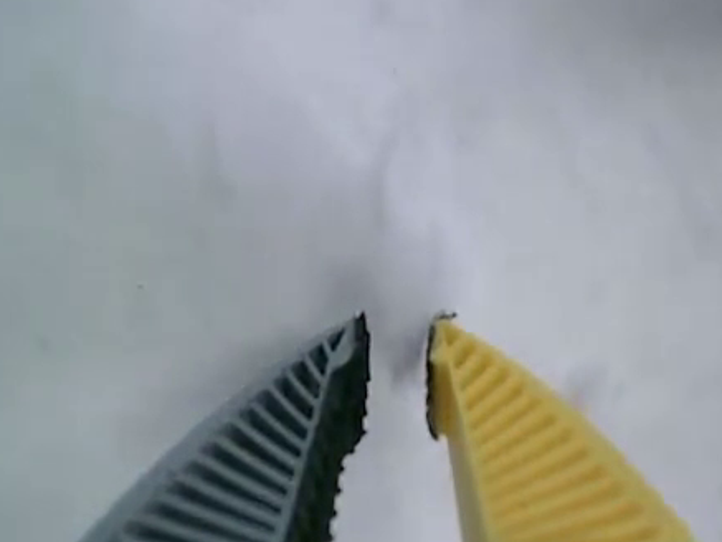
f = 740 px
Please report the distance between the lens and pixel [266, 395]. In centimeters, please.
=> approx. 11.0 centimeters
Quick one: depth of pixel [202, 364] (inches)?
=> approx. 5.6 inches
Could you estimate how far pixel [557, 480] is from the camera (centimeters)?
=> approx. 9.7 centimeters
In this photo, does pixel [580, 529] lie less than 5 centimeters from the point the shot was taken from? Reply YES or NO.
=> NO
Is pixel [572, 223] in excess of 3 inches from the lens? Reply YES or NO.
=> YES
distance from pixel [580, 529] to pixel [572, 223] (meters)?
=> approx. 0.054 meters
